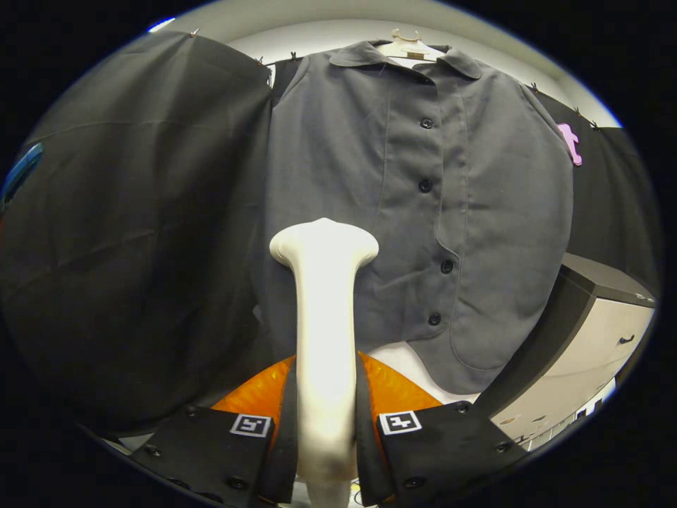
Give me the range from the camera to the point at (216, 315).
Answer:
951 millimetres
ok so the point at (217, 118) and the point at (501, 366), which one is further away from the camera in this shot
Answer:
the point at (217, 118)
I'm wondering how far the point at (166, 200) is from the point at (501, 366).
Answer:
960 millimetres
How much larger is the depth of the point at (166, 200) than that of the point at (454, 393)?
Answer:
339 millimetres
